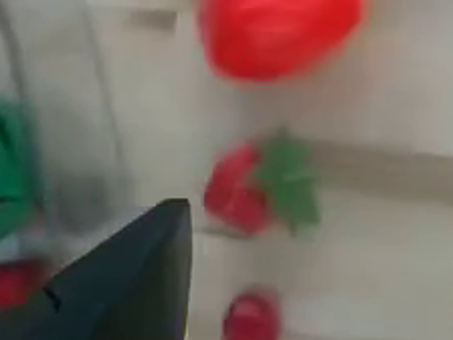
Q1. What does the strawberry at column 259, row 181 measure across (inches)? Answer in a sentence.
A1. Edge to edge, the strawberry at column 259, row 181 spans 1.6 inches.

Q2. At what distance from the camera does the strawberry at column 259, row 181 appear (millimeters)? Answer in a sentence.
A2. The estimated depth of the strawberry at column 259, row 181 from the camera is 238 millimeters.

